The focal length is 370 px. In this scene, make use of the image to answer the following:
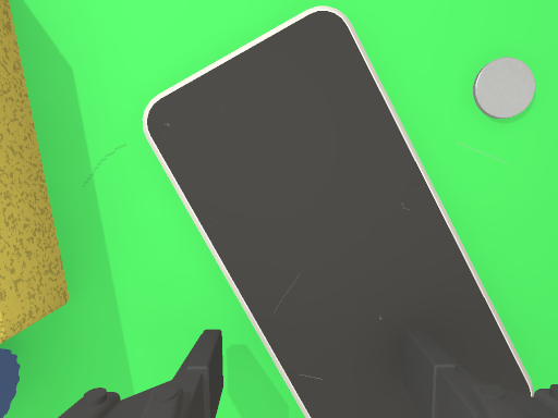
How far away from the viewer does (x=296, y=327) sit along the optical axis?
0.117m

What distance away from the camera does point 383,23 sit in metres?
0.115

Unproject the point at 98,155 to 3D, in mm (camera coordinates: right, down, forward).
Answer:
(-59, -18, 120)

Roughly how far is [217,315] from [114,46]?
3.67 inches

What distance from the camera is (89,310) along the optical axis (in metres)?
0.125

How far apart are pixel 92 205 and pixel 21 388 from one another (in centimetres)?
7.0

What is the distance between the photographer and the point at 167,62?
117 mm

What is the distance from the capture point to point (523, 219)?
0.398ft

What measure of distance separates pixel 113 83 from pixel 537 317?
6.28 inches

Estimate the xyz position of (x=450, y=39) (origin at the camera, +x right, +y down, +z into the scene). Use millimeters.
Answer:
(54, -53, 116)

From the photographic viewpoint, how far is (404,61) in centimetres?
11.7

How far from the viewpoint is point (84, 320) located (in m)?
0.126

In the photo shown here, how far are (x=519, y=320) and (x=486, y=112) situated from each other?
2.77 inches

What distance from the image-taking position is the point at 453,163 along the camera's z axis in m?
0.120
